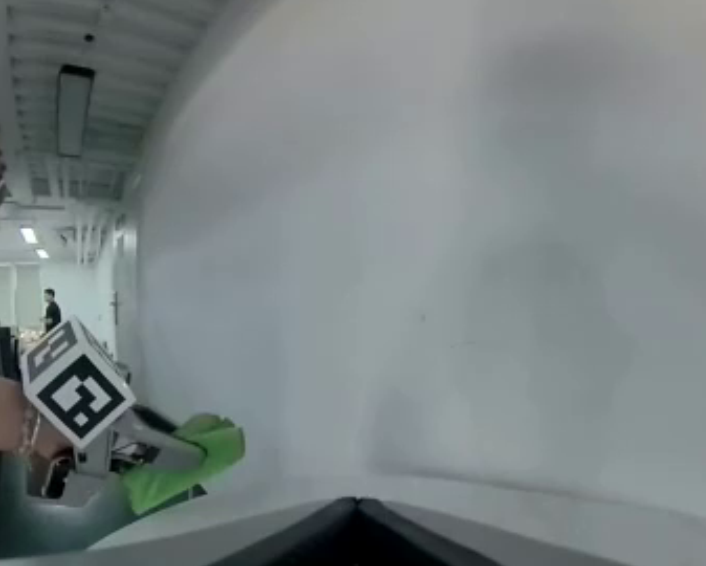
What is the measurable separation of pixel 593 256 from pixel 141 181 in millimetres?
3075

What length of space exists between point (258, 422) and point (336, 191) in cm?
69.1

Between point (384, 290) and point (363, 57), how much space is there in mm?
526

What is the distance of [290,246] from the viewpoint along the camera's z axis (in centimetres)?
79.7

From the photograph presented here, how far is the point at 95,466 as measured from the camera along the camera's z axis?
0.662ft

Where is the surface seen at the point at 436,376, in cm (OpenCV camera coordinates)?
(13.6, 14.8, 48.4)

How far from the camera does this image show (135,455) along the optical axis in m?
0.238

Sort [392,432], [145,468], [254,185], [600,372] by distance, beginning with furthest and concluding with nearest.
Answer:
[254,185] > [392,432] > [600,372] > [145,468]

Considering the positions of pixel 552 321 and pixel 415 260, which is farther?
pixel 415 260

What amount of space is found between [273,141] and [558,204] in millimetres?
772

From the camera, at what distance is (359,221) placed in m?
0.634

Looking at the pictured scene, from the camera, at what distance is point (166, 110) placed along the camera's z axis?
202.4 centimetres

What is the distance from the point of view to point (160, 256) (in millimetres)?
1776

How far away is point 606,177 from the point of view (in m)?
0.338

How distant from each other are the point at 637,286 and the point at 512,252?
0.169m

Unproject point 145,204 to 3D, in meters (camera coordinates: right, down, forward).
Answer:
(-1.565, -0.647, 2.207)

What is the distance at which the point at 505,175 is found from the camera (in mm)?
434

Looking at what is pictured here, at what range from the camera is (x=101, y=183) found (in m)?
3.352

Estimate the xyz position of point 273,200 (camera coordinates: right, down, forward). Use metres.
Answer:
(-0.217, -0.230, 0.867)

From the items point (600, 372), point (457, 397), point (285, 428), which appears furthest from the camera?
point (285, 428)

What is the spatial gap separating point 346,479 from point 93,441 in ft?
1.736

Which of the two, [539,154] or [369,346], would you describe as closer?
[539,154]
